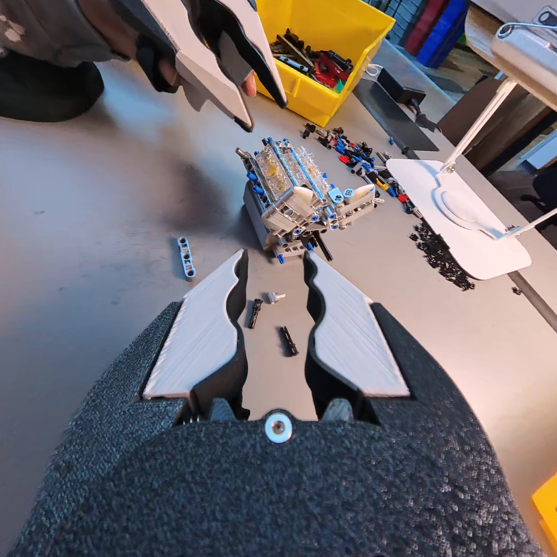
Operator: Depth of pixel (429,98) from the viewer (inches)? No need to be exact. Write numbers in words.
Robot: One hundred eighteen inches.
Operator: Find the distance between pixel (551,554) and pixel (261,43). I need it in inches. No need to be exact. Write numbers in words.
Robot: Seventeen inches.
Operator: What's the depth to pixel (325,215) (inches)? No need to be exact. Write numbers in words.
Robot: Seven inches.
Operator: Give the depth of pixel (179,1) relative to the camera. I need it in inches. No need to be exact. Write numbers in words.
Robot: Six inches.
